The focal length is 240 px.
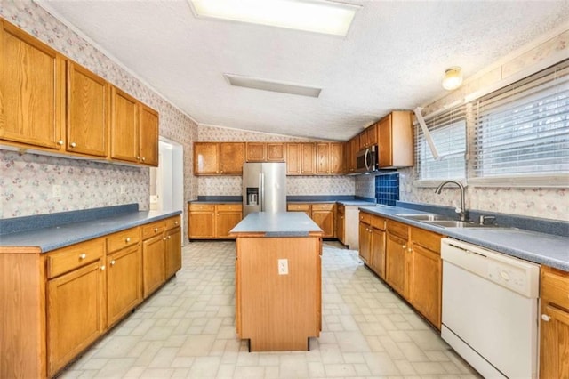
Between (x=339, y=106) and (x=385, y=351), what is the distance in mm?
2775

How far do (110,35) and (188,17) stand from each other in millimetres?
915

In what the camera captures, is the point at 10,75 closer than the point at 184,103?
Yes

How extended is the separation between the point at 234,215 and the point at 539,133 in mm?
4503

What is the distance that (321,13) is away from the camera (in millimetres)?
1722

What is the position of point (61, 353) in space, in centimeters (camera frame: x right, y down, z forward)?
(-134, 99, 147)

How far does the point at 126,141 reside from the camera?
7.98 feet

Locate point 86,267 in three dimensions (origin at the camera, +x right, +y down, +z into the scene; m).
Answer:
(-1.33, 0.52, 1.65)

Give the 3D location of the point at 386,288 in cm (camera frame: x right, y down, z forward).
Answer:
(117, 114, 282)

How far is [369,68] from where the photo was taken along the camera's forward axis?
2236 mm

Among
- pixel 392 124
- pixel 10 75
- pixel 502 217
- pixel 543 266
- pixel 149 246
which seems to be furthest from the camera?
pixel 392 124

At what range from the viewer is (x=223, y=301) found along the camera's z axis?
253 cm

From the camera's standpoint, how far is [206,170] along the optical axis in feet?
17.5

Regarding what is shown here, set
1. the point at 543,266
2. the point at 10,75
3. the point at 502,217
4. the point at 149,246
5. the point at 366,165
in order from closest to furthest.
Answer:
the point at 543,266 < the point at 10,75 < the point at 502,217 < the point at 149,246 < the point at 366,165

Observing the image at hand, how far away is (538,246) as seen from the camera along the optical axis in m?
1.31

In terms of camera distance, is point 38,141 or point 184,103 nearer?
point 38,141

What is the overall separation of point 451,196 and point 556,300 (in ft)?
5.14

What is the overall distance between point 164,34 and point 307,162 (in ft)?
12.2

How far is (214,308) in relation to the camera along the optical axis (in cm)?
238

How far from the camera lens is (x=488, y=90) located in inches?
80.5

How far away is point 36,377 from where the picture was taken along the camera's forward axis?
4.40 feet

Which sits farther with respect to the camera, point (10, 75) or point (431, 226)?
point (431, 226)

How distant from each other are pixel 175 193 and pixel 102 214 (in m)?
2.17
